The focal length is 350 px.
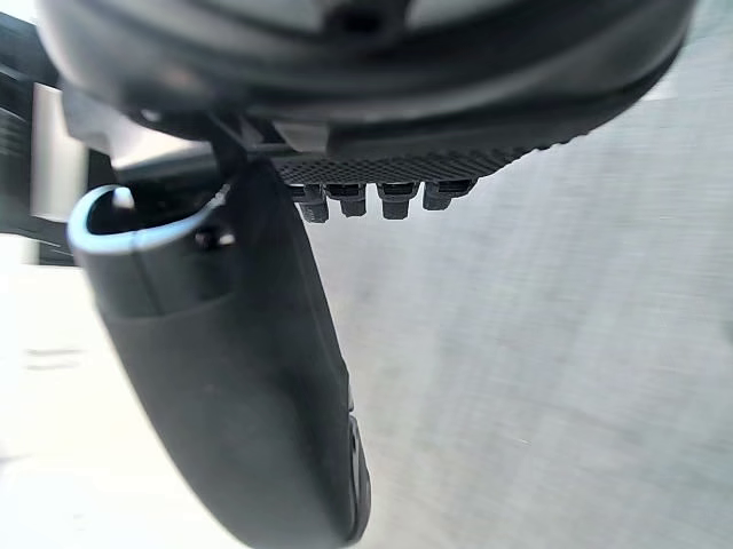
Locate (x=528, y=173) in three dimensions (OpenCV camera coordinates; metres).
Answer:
(0.298, -0.202, 0.655)

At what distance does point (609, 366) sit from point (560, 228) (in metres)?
0.244

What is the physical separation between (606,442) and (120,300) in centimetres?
70.4

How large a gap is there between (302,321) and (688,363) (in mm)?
639

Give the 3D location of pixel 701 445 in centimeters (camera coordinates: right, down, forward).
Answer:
(46.2, 23.3, 47.3)

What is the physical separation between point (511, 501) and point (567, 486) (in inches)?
4.69

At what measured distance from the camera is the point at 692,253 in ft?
1.606

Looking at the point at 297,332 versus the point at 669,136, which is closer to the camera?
the point at 297,332

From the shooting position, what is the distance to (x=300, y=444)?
65mm

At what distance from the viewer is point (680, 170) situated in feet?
1.642

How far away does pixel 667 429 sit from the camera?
1.644ft

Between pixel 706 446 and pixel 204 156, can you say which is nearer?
pixel 204 156

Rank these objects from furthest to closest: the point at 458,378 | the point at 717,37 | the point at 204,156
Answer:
the point at 458,378 → the point at 717,37 → the point at 204,156

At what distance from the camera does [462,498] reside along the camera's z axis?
0.734 m

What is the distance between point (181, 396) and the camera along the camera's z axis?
0.055m

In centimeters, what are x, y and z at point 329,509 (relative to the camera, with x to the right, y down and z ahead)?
(-0.9, 4.9, 7.3)

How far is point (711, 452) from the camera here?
0.464m

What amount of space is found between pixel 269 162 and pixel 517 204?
686 millimetres

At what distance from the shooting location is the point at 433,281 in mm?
800

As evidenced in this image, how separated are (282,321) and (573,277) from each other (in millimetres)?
648

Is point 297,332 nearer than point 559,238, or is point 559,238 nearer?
point 297,332

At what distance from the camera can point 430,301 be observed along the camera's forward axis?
2.646 feet

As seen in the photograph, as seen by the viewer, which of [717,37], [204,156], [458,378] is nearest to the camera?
[204,156]
